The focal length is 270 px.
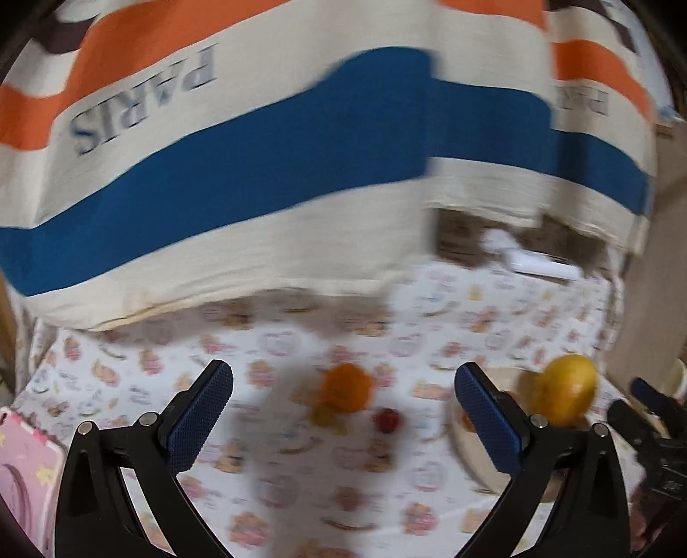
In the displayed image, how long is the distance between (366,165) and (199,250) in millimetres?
113

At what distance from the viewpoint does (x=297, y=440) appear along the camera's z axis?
20.8cm

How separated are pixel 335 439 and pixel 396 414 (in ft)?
0.205

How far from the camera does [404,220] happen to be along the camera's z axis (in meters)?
0.114

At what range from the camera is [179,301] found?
6.07 inches

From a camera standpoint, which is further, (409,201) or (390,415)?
(390,415)

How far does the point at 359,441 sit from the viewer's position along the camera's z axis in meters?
0.214

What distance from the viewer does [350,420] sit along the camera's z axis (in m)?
0.236

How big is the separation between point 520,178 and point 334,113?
14.7cm

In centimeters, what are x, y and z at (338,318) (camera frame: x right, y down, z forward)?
(-0.5, 3.7, 24.3)

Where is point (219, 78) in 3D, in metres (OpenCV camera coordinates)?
(-0.075, -0.124, 0.115)

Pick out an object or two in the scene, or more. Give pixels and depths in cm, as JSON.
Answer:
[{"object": "small red fruit", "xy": [387, 420], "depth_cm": 21.9}, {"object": "small yellow fruit", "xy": [325, 415], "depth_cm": 23.0}]

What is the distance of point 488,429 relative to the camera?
0.070 meters

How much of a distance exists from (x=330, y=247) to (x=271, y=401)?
199mm

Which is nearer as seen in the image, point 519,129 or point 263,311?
point 519,129

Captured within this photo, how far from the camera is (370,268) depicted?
0.385 feet

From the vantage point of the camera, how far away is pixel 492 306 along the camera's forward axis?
0.266 metres

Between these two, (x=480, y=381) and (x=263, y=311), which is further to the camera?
(x=263, y=311)
